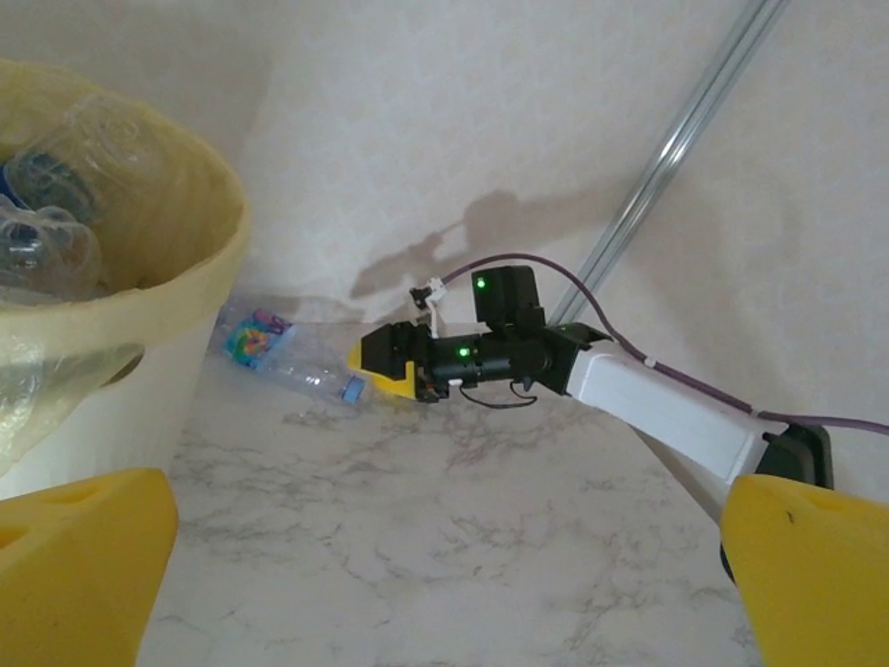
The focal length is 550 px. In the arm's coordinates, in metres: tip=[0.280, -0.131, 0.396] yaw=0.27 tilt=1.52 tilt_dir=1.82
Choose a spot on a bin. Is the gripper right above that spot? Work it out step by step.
Bin: at (121, 355)
Where the gripper would land: below the image
Offset right in the image ≈ -0.110 m
Offset up in the image ≈ 0.127 m
Image right, in the arm's axes = (cos(yaw), sin(yaw)) = (cos(0.27), sin(0.27)) = (0.964, 0.267)
Image up, in the arm's axes = (-sin(yaw), cos(yaw)) = (-0.267, 0.964)
Move = offset right · image right + offset up · image up = -0.110 · (0.964, 0.267) + 0.127 · (-0.267, 0.964) = (-0.140, 0.093) m
Target = tip + move = (0.280, -0.131) + (-0.140, 0.093) = (0.140, -0.038) m
Distance to move = √((-0.140)² + 0.093²) = 0.168 m
Lined up (within 0.02 m)? 0.168 ≥ 0.02, so no
